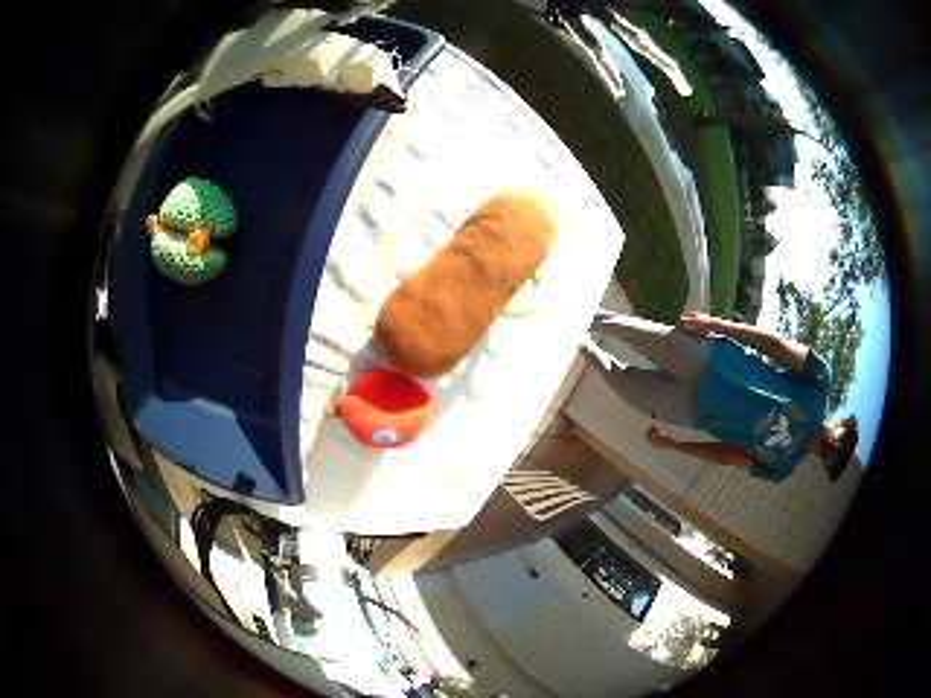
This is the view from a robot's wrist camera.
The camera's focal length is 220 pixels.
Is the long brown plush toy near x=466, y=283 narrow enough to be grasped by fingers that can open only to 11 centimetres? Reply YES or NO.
YES
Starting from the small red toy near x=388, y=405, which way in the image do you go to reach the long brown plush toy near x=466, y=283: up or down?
up
